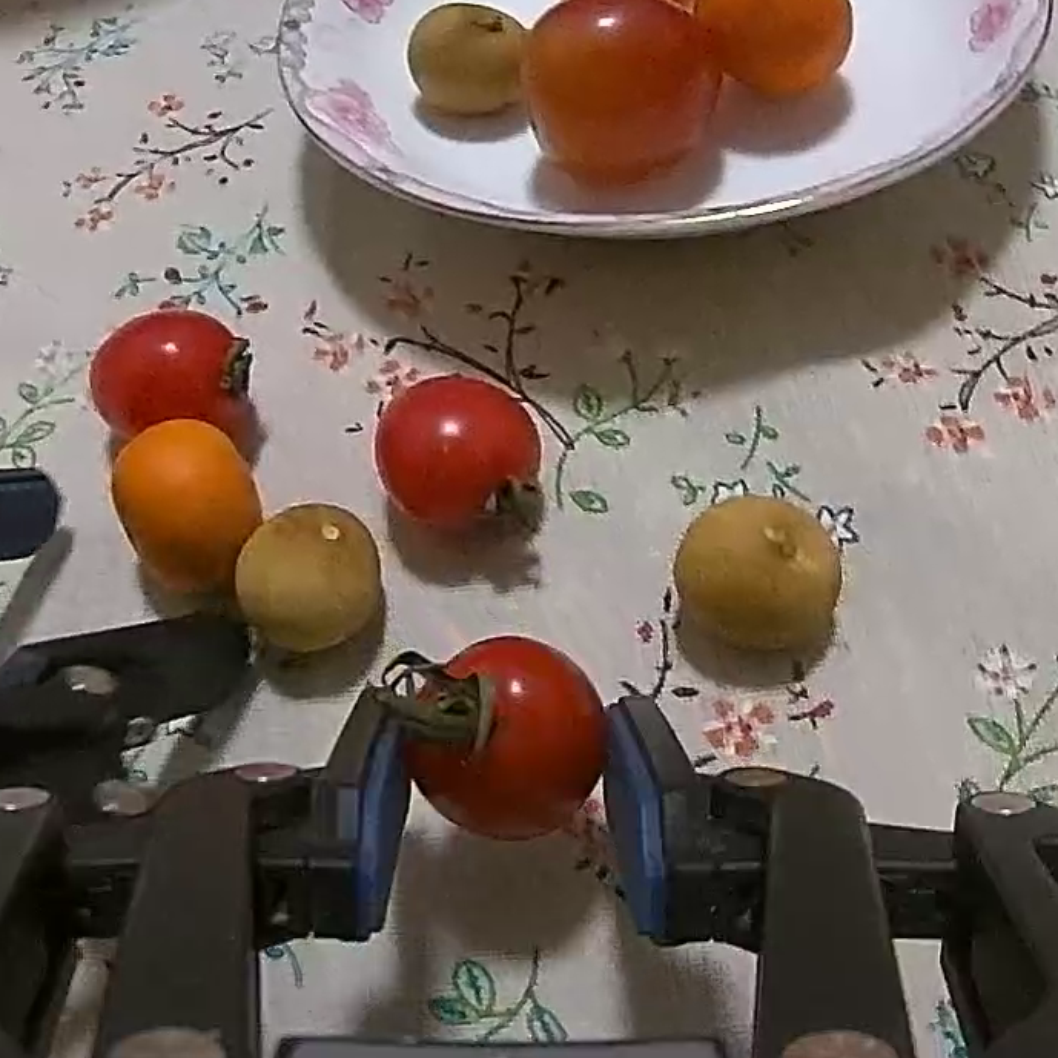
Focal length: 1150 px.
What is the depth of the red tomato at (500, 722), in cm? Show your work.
Actual span ≈ 2.5 cm
Endpoints: (483, 642), (525, 839)
Apparent span = √((525 − 483)² + (839 − 642)²) = 201 px
Distance from the camera = focal length × actual span / apparent span = 1150 × 2.5 / 201 = 14.3 cm
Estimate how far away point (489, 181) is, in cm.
24.8
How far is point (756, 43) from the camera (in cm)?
22.7
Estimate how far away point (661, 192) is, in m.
0.24
